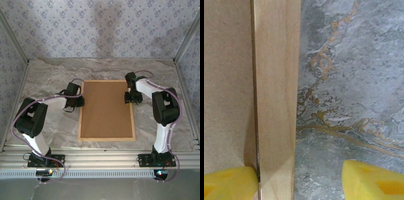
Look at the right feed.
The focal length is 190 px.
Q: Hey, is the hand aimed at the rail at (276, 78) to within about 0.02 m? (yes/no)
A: No
